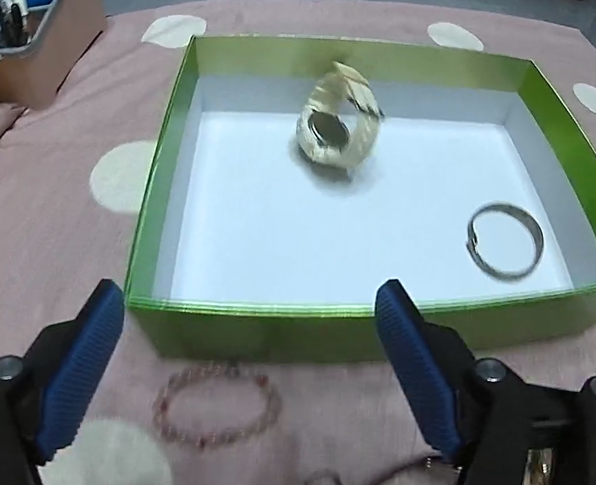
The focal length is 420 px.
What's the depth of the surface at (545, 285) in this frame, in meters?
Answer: Somewhere near 0.26 meters.
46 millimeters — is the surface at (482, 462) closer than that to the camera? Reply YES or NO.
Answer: NO
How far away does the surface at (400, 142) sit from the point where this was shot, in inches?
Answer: The surface at (400, 142) sits about 13 inches away.
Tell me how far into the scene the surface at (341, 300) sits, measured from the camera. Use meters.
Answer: 0.24 meters, roughly.
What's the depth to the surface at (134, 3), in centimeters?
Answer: That's 131 centimeters.
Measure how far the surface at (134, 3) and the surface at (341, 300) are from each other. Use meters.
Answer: Roughly 1.54 meters in a straight line.
